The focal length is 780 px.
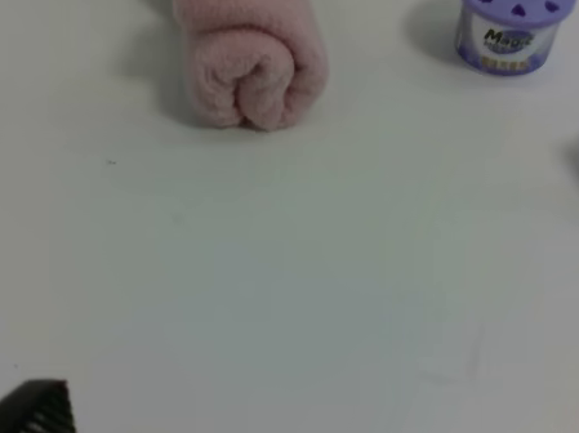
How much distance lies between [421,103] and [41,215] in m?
0.251

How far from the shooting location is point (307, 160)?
485 millimetres

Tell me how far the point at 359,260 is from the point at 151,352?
12.4 centimetres

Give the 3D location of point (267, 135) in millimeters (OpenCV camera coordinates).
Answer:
(-14, -51, 497)

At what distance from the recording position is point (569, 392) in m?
0.386

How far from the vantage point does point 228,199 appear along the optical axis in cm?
46.1

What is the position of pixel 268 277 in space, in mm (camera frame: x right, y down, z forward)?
(-11, 33, 425)

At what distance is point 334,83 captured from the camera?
0.533 metres

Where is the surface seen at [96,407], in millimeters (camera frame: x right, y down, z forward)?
(-92, 91, 373)

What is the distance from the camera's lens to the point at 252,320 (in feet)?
1.336

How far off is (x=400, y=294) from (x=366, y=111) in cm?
14.6

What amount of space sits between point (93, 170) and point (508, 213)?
0.249 meters

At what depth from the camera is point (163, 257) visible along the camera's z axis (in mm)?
432

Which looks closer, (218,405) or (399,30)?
(218,405)

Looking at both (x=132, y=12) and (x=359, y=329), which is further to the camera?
(x=132, y=12)

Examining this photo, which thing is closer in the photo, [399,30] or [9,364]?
[9,364]

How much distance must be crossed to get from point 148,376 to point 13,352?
0.069 m

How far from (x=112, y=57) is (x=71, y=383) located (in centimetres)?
25.0

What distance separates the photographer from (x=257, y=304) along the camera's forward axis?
0.414 metres

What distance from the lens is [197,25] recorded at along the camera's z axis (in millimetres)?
455

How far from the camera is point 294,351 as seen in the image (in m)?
0.396
